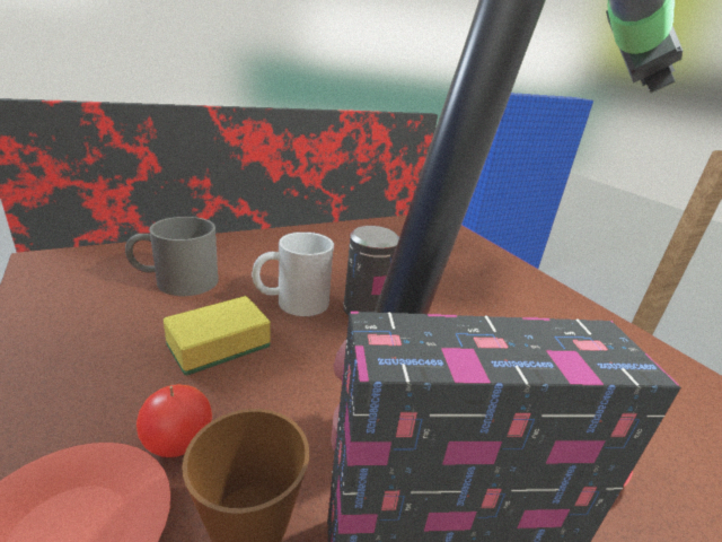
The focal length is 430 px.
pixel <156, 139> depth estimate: 771 millimetres
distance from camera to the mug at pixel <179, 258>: 587 millimetres
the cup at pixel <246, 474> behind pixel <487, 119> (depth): 61 millimetres
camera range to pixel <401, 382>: 206 millimetres
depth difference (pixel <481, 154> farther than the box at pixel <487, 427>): 82 millimetres
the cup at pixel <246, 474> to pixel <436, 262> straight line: 234 millimetres
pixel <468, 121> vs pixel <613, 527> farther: pixel <613, 527>
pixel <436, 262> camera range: 329 millimetres
